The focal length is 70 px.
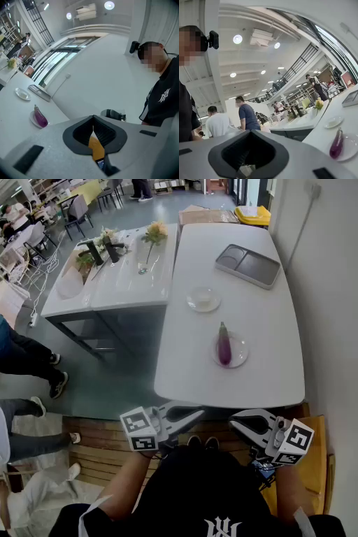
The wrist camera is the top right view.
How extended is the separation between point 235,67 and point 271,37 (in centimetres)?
320.6

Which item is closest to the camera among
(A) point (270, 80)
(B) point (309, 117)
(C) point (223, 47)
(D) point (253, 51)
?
(B) point (309, 117)

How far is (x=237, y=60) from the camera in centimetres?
399.7

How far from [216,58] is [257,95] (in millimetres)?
6404

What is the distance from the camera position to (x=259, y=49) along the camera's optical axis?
14.287ft

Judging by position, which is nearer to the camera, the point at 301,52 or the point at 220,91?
the point at 220,91

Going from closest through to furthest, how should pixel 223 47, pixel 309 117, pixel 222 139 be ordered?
1. pixel 222 139
2. pixel 309 117
3. pixel 223 47

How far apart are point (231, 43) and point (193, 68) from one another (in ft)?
9.60

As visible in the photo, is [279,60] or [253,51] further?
[279,60]

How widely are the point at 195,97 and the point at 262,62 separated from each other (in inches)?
203.70

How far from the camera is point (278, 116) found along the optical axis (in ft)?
11.26

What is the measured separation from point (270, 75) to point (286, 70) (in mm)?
1634

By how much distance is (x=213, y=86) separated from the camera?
1.69 m

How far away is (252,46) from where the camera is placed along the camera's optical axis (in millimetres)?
3904

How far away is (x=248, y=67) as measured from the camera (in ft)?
16.17

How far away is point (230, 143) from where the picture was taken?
0.05 m

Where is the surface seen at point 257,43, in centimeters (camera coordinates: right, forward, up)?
(-57.0, 384.9, 292.1)

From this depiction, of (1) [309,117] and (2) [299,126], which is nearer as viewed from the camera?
(2) [299,126]

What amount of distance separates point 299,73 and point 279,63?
1.88 meters

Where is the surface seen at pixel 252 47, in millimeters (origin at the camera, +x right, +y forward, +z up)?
(-915, 3959, 2748)

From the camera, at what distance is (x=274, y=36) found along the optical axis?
4094mm

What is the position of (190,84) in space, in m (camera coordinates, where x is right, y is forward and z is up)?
(-2.028, 1.035, 0.213)

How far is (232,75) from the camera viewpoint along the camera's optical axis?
14.704 ft
